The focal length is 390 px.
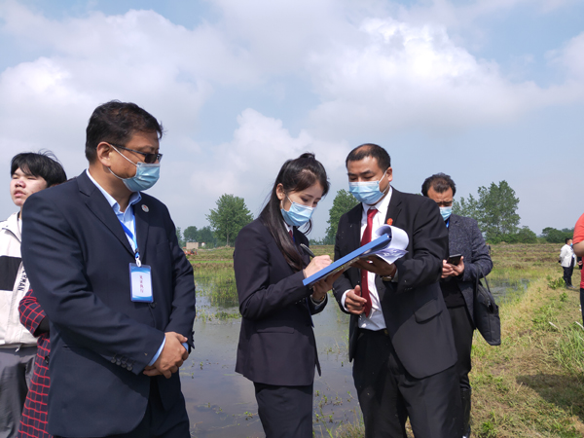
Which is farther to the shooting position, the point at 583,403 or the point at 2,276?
the point at 583,403

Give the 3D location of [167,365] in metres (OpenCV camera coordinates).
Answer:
(-0.50, 0.60, 1.60)

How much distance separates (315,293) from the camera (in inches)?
85.0

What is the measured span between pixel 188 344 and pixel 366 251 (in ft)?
3.09

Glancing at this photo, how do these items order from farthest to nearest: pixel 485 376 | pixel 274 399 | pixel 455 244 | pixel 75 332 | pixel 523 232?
1. pixel 523 232
2. pixel 485 376
3. pixel 455 244
4. pixel 274 399
5. pixel 75 332

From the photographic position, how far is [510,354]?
5.37 m

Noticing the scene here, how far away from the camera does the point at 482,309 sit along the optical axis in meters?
3.24

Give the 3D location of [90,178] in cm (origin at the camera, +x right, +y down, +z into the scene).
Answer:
(-91, -18, 177)

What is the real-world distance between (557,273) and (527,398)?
1587 cm

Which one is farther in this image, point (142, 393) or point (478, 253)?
point (478, 253)

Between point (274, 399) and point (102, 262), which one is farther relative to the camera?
point (274, 399)

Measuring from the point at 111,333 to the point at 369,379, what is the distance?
1.62 meters

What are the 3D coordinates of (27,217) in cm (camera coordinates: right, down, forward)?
(-105, -1, 157)

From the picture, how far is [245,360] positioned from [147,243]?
0.79 meters

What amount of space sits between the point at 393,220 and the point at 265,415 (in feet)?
4.33

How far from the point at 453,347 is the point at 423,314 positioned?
274mm

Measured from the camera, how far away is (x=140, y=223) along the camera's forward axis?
1.88 m

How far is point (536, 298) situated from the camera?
9805 millimetres

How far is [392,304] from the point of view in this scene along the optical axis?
2.26 m

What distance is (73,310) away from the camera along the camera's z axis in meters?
1.46

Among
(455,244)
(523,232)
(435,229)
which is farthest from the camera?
(523,232)

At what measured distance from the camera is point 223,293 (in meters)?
13.8

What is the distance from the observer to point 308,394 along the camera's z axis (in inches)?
79.0
